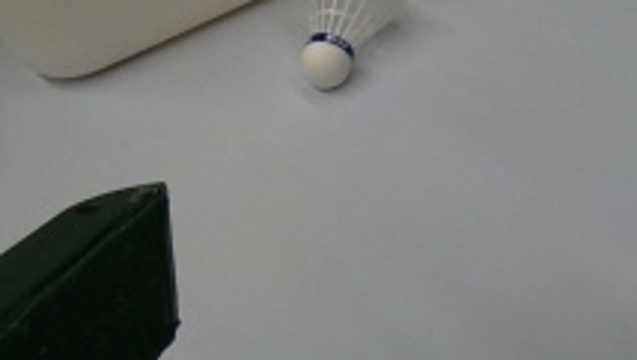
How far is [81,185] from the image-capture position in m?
0.326

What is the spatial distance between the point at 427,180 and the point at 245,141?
95mm

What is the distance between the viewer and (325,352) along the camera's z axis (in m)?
0.233

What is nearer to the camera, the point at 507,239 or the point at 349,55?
the point at 507,239

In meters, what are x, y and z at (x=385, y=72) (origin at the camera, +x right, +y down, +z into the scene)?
(0.037, -0.058, 0.349)

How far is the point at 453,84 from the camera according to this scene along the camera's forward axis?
331 millimetres

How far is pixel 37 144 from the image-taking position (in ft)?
1.165

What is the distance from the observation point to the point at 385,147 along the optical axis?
0.306m

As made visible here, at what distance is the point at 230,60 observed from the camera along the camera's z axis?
38.3cm

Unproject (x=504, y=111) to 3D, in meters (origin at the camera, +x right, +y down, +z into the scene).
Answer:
(0.092, -0.034, 0.308)

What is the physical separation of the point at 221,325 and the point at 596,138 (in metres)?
0.181

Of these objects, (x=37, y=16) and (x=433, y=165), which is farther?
(x=37, y=16)

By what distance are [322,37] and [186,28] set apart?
10.7 cm

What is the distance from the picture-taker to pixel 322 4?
34.3cm

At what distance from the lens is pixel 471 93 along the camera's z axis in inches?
12.72

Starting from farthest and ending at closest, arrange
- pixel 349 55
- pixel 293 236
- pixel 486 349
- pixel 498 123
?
pixel 349 55 > pixel 498 123 > pixel 293 236 > pixel 486 349

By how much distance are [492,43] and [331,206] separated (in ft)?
0.478
